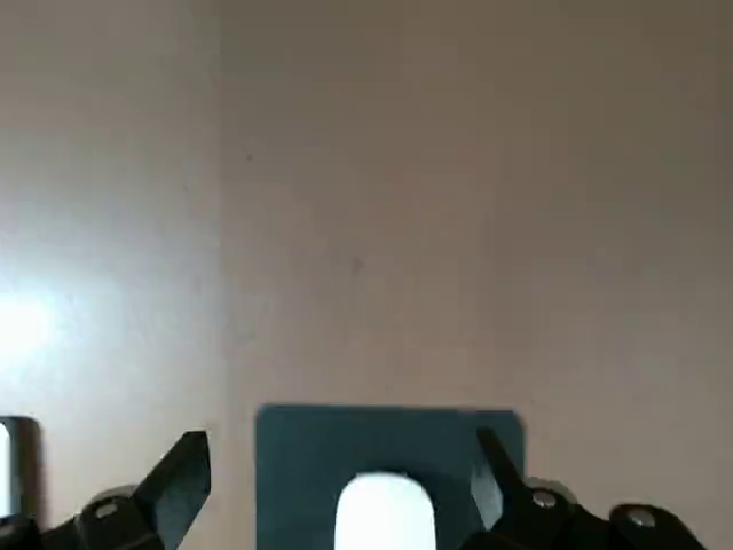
| real distance the surface at (307, 181) to the surface at (507, 317) (millimeters) | 145 |
| estimated depth of the surface at (191, 312) (millimeters) | 282 |
| Euclidean the surface at (693, 366)–the surface at (458, 533) (millimeters) | 167 |
| distance from camera to the surface at (336, 225) (millimeters) | 269 |
| the surface at (717, 291) depth (millimeters) | 245 |
